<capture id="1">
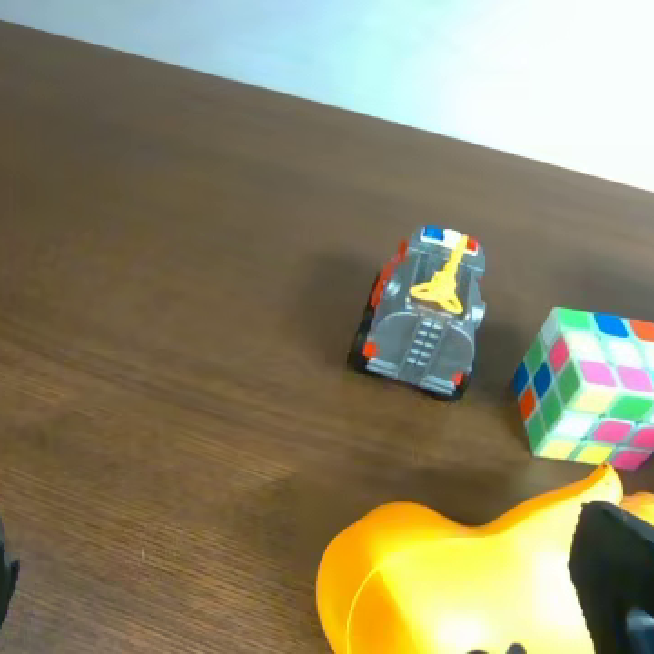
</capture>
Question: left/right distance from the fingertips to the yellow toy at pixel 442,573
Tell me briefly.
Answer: About 4.6 cm right, I think.

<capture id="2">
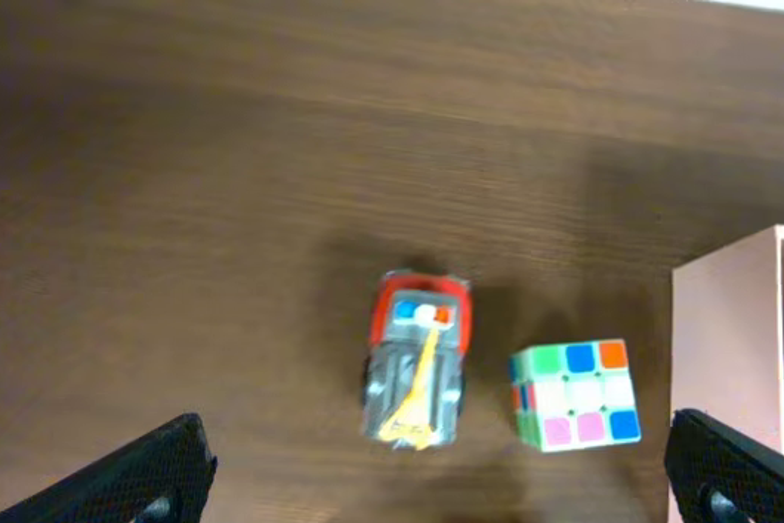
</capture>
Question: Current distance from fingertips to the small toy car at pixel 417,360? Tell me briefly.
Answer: About 15.7 cm straight-line.

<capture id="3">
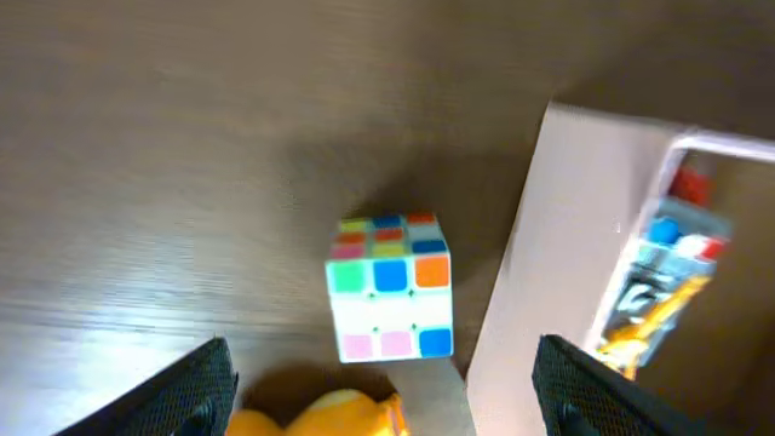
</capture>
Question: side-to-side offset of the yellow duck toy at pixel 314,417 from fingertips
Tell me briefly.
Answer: For the yellow duck toy at pixel 314,417: 4.5 cm left.

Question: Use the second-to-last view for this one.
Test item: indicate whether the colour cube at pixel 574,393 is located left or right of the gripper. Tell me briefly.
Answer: Right!

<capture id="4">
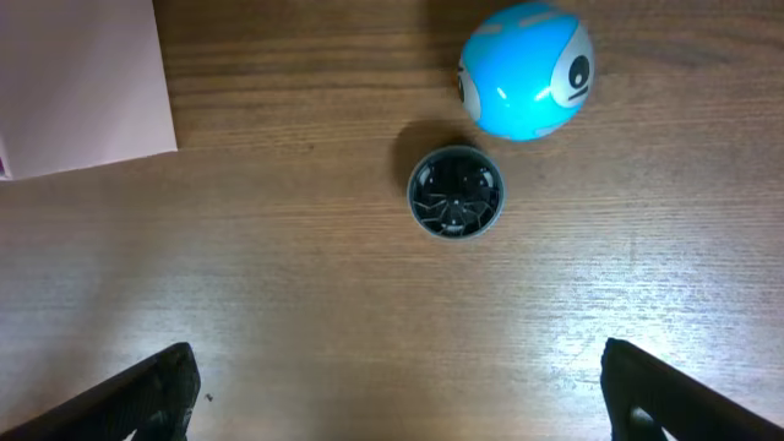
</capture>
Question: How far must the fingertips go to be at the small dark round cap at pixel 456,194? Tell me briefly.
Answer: My estimate: 13.1 cm.

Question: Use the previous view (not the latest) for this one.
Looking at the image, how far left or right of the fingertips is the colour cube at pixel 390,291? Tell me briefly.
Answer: Close to 0.1 cm right.

